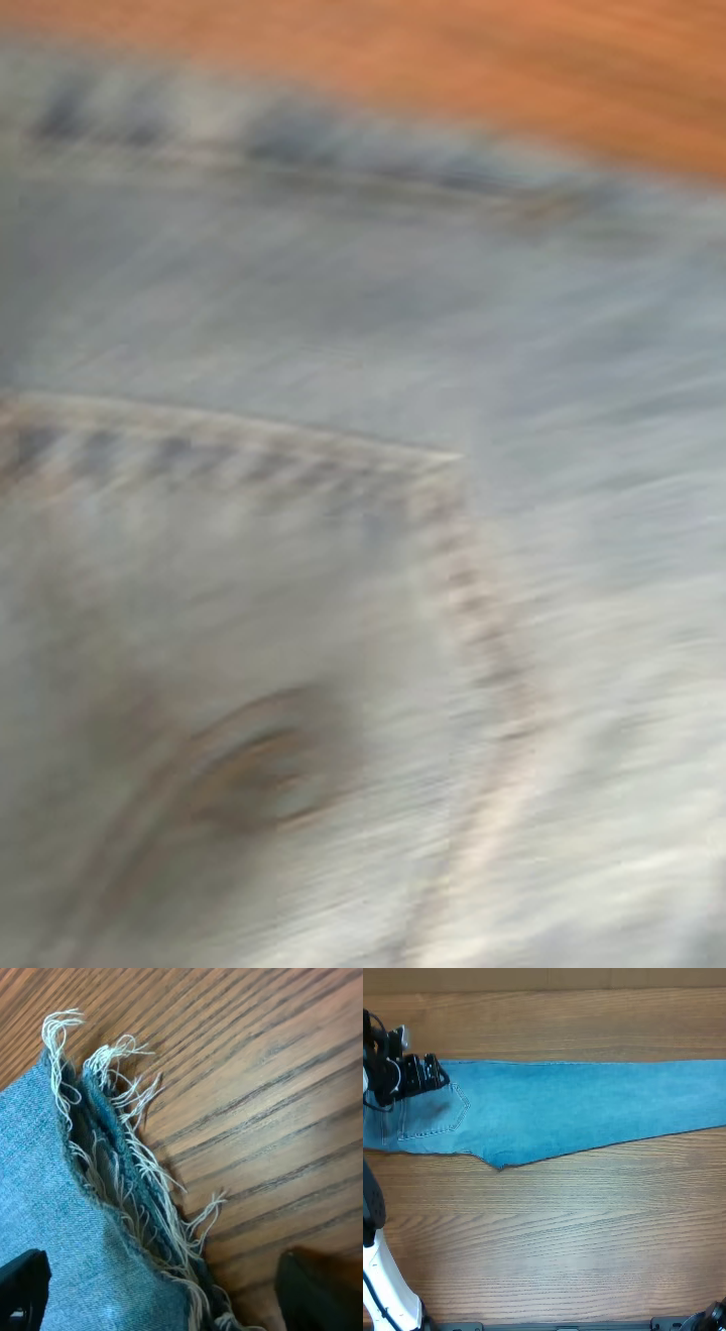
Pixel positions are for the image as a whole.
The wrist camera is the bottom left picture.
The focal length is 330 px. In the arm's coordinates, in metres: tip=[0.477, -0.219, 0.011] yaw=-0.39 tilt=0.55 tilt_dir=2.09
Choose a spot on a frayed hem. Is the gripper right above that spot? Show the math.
Frayed hem: pixel (126, 1160)
Going straight down, the gripper lands at: (184, 1247)
Offset right in the picture ≈ -0.023 m
Offset up in the picture ≈ 0.029 m
Picture right, in the arm's axes = (cos(yaw), sin(yaw)) = (cos(-0.39), sin(-0.39)) = (0.925, -0.380)
Picture up, in the arm's axes = (-sin(yaw), cos(yaw)) = (0.380, 0.925)
Move = offset right * picture right + offset up * picture up = -0.023 * (0.925, -0.380) + 0.029 * (0.380, 0.925) = (-0.010, 0.036) m
New position = tip + move = (0.477, -0.219) + (-0.010, 0.036) = (0.467, -0.183) m
Distance to move = sqrt((-0.010)^2 + 0.036^2) = 0.037 m
Lined up (within 0.02 m)? 0.037 >= 0.02, so no
